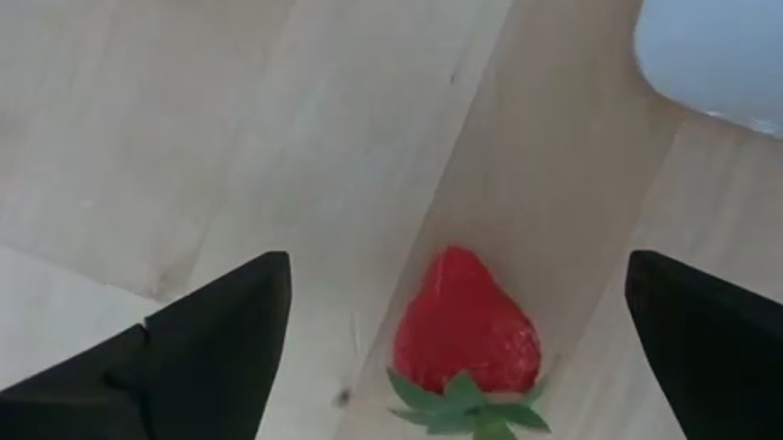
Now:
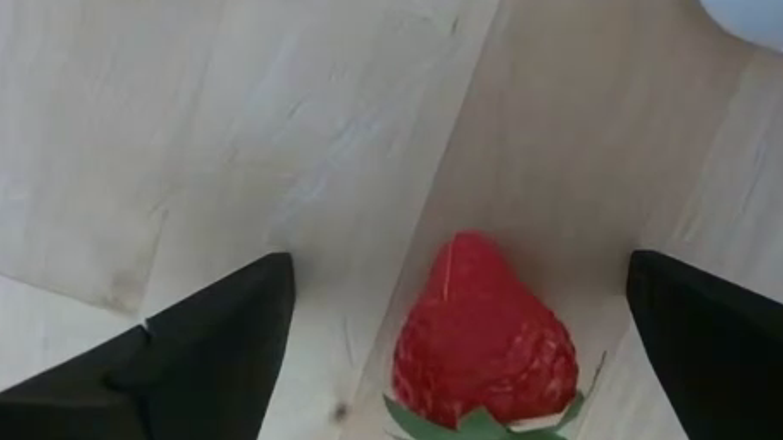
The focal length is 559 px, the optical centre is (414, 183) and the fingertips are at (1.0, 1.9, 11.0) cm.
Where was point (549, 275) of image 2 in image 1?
[521, 282]
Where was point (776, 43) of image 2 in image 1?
[701, 107]
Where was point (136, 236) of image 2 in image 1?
[185, 239]
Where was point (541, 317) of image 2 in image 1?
[513, 313]
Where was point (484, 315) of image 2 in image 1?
[467, 304]
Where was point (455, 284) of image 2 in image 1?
[445, 287]
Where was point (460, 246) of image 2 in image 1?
[450, 257]
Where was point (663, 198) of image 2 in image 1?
[612, 223]
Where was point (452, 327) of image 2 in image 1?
[441, 313]
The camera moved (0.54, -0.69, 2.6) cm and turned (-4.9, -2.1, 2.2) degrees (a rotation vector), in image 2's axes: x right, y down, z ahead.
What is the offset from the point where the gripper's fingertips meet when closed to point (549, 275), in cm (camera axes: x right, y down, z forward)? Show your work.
Same point in image 1: (521, 282)
Lens distortion: small
Without the rotation = (521, 282) rotated by (4.9, 2.1, -2.2) degrees = (544, 229)
Disparity in y = 229 - 275 = -46 px
Pixels from centre = 229 - 183 = 46 px
Depth = (focal length × move down - pixels from centre × move ahead) / disparity = (559 × (-0.69) - 46 × 2.6) / (-46) = (-385.71 - 119.6) / (-46) = -505.31 / (-46) = 11.0 cm
Right of the camera = (x - centre x) × depth / focal length = (549 - 414) × 11.0 / 559 = 2.7 cm
Down from the camera = (y - centre y) × depth / focal length = (275 - 183) × 11.0 / 559 = 1.8 cm
From the fingertips = (right, down, depth) - fingertips = (2.7, 1.8, 11.0) - (1.0, 1.9, 11.0) = (1.7, -0.1, 0.0) cm
Between the fingers? yes
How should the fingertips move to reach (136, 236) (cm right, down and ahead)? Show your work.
Same point in image 1: (185, 239)
Lens distortion: small
Without the rotation = (185, 239) rotated by (4.9, 2.1, -2.2) degrees = (211, 199)
Disparity in x = 211 - 136 = 75 px
Pixels from centre = 211 - 414 = -203 px
Depth = (focal length × move right - pixels from centre × move ahead) / disparity = (559 × 0.54 - (-203) × 2.6) / 75 = (301.86 - (-527.8)) / 75 = 829.66 / 75 = 11.1 cm
Right of the camera = (x - centre x) × depth / focal length = (136 - 414) × 11.1 / 559 = -5.5 cm
Down from the camera = (y - centre y) × depth / focal length = (236 - 183) × 11.1 / 559 = 1.1 cm
From the fingertips = (right, down, depth) - fingertips = (-5.5, 1.1, 11.1) - (1.0, 1.9, 11.0) = (-6.5, -0.8, 0.1) cm
Between the fingers? no
